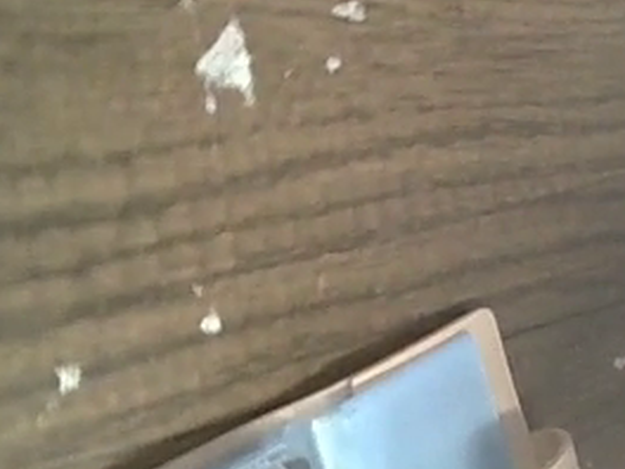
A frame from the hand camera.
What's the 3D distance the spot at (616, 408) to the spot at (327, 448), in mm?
It comes to 132 mm.
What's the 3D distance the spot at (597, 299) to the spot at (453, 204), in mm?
It comes to 73 mm.
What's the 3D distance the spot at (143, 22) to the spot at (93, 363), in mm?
It comes to 71 mm.
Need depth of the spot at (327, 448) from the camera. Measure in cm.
I'd say 20.7 cm.
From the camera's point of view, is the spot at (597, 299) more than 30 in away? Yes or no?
No
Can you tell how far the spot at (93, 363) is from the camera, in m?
The depth is 0.187 m.
